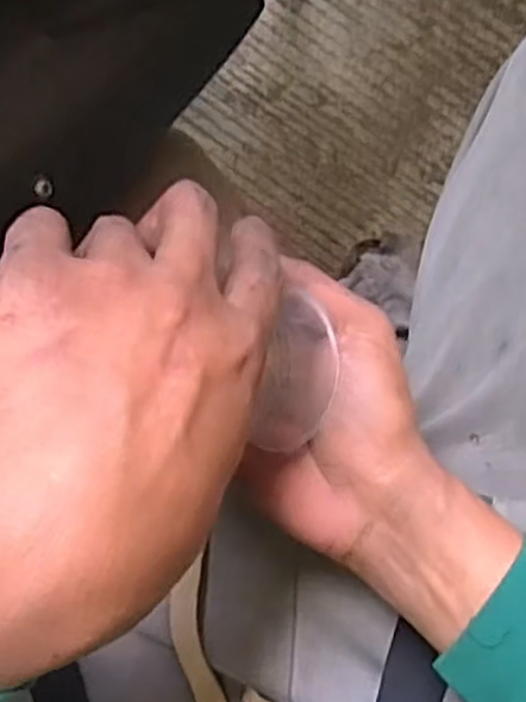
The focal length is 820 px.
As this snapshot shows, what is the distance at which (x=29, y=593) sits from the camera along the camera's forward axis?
0.194 m

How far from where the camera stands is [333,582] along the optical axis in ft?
1.304

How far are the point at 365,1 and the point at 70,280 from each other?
0.686 meters

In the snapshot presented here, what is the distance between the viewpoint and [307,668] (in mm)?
391

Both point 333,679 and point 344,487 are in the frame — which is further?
point 333,679

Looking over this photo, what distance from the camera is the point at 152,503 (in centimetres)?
21.0

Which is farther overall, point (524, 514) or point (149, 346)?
point (524, 514)

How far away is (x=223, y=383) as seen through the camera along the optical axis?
239 mm

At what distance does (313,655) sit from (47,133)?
0.945ft

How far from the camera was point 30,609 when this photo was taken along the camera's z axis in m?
0.195

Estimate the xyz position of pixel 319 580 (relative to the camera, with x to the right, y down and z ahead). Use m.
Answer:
(0.028, 0.116, 0.400)

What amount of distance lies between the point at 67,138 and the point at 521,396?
258 mm

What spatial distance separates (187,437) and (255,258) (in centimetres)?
8.9

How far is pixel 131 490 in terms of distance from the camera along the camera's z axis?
20.6 cm

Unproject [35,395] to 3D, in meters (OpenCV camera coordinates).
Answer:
(-0.056, 0.012, 0.210)

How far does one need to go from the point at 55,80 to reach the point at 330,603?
0.956 feet

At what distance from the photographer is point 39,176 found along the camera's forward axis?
428mm

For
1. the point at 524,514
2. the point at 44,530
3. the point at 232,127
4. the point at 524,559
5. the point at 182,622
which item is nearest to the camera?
the point at 44,530

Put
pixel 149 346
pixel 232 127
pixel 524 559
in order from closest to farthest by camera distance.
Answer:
1. pixel 149 346
2. pixel 524 559
3. pixel 232 127

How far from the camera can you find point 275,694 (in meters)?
0.388

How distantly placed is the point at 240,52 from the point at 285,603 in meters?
0.585

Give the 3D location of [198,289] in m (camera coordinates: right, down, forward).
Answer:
(-0.019, -0.017, 0.251)
